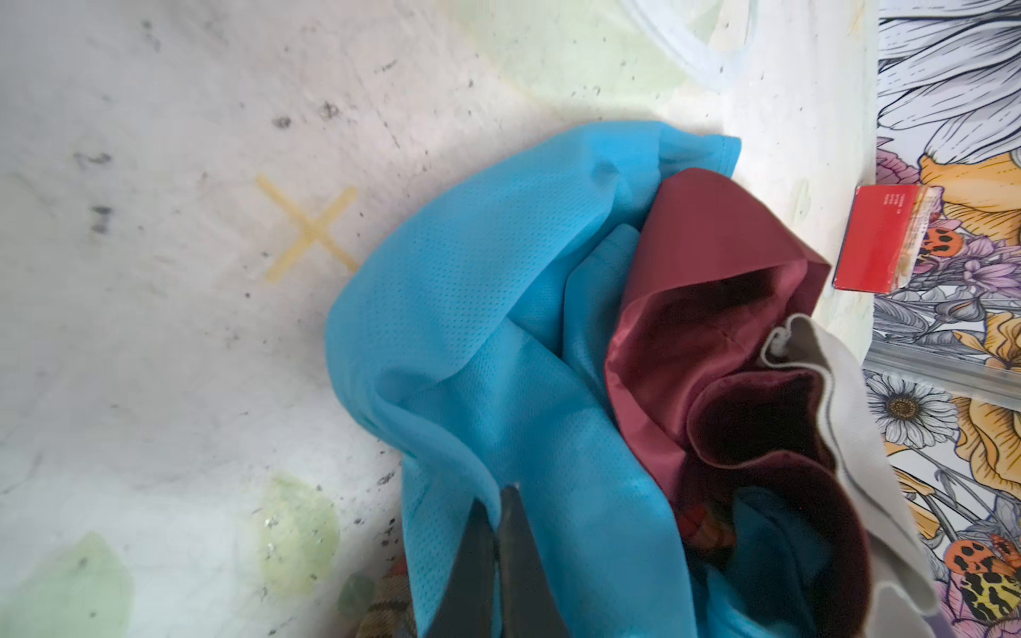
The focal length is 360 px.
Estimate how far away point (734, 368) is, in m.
0.13
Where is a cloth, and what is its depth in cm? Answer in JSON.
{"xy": [714, 417], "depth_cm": 13.6}
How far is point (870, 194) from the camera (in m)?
0.37
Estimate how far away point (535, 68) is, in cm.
12.6
